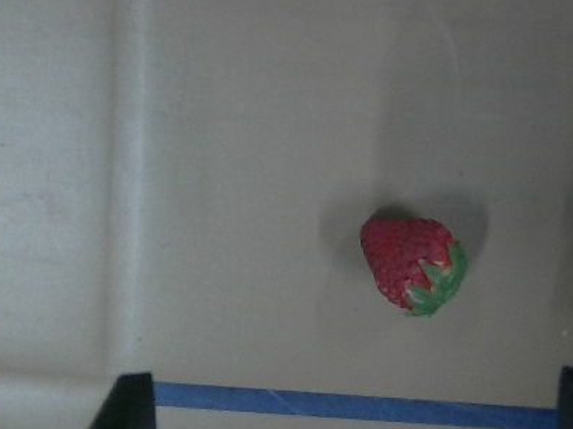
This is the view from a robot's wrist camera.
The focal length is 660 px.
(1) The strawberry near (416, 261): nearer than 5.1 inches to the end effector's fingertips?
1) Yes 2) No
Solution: 1
